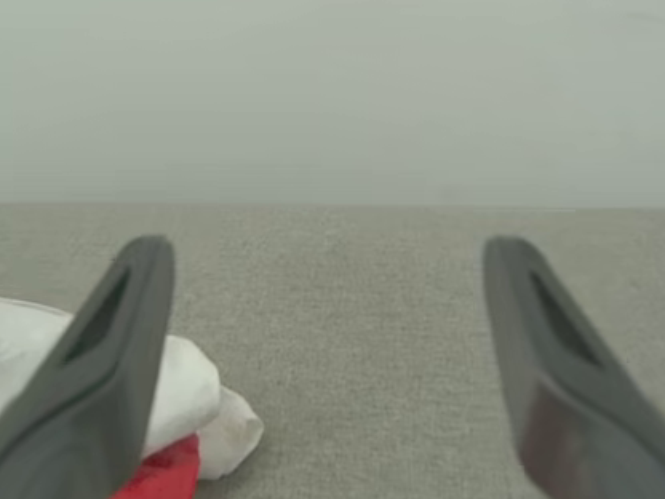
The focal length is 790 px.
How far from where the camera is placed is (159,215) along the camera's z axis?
0.50 metres

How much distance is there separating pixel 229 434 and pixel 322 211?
226 millimetres

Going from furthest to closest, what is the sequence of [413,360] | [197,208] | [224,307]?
[197,208] > [224,307] > [413,360]

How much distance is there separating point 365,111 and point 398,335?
32.5 cm

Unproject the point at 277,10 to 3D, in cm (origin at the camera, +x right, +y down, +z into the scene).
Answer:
(-4.4, -19.3, 61.8)

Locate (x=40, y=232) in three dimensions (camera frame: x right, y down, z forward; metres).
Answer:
(-0.183, -0.011, 0.486)

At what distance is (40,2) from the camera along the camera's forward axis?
63.5 cm

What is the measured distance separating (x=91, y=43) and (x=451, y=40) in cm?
30.0

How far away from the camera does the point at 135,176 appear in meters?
0.71

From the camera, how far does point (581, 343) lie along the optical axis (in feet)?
0.29

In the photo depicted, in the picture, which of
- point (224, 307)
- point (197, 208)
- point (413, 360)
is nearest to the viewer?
point (413, 360)

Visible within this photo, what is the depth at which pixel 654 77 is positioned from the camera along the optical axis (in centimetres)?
61.6

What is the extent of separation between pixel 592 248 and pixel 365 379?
0.565 ft

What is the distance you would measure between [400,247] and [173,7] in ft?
1.03

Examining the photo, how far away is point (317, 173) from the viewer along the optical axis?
0.69m

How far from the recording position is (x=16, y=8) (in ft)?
2.10

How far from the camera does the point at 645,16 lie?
1.941ft

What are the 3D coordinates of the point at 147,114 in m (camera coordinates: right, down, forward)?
(-0.162, -0.120, 0.680)

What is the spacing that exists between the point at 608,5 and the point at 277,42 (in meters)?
0.26

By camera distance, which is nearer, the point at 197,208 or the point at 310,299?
the point at 310,299

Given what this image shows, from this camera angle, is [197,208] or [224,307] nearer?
[224,307]

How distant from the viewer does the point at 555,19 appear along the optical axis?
600mm
